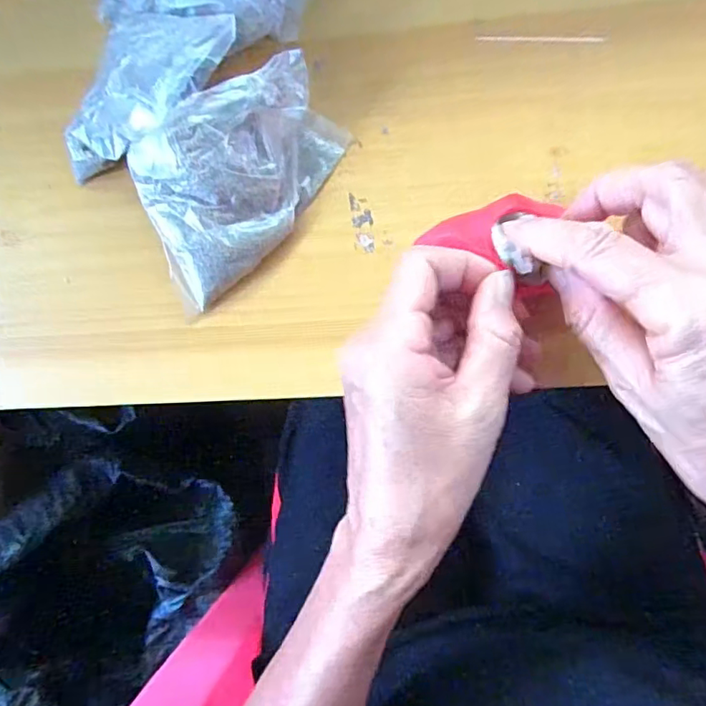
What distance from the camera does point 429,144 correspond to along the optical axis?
0.876 feet

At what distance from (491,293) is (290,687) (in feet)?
0.62

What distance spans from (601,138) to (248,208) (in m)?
0.17

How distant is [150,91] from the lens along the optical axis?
242 mm

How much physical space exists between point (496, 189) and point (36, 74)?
261mm

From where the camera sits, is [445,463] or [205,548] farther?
[205,548]

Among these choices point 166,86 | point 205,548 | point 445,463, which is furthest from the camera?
point 205,548

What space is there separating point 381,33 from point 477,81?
0.05 m

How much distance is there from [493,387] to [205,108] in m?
0.18

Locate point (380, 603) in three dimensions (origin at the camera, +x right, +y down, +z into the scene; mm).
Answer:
(11, 97, 208)

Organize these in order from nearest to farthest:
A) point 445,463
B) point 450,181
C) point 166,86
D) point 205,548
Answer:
point 445,463 < point 166,86 < point 450,181 < point 205,548

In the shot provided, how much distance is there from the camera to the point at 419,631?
0.36 m

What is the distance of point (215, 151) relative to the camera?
249 mm

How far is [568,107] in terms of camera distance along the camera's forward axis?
0.838 ft

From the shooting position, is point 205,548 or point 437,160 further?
point 205,548

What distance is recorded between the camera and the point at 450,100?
0.27m

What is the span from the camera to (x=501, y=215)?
231 mm

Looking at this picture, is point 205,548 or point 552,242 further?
point 205,548

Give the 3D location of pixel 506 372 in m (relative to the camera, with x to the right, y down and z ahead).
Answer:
(0.059, 0.008, 0.204)

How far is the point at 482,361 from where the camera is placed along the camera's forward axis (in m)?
0.20

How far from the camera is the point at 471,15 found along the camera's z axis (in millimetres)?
264

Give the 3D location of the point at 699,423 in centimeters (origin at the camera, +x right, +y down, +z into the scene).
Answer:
(11.6, 2.4, 18.0)

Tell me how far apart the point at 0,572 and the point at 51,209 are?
0.37m
